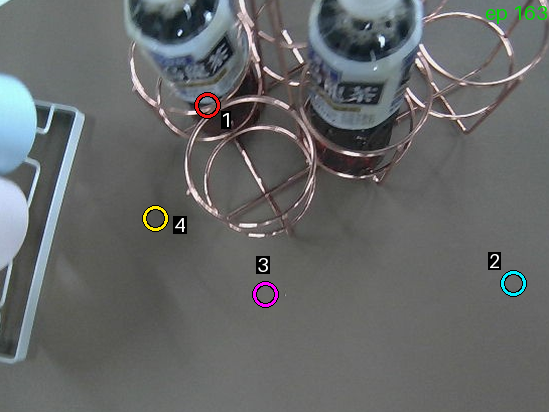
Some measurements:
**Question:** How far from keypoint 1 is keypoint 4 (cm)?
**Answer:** roughly 13.5 centimeters

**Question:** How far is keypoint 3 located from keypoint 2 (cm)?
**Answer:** roughly 20.7 centimeters

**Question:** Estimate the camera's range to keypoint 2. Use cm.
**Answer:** roughly 38.8 centimeters

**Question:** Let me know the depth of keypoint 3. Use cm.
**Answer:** roughly 40.7 centimeters

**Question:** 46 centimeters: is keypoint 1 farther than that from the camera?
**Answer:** no

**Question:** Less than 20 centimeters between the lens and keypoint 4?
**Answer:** no

